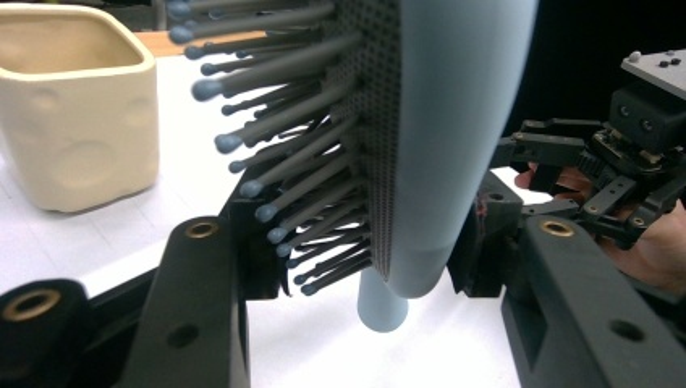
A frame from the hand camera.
The range from the camera to the spot at pixel (41, 207) is 22.9cm.
From the viewpoint of this photo, the spot at pixel (117, 99) is 20.5cm away.
Going straight from the spot at pixel (117, 99) to the spot at pixel (114, 217) covers 9.4cm.
When the spot at pixel (114, 217) and the spot at pixel (259, 366) are compared by camera distance, the farther is the spot at pixel (114, 217).
The spot at pixel (164, 278) is at a depth of 6.4cm.
Comparing the spot at pixel (541, 185) and the spot at pixel (237, 210), the more distant object is the spot at pixel (541, 185).
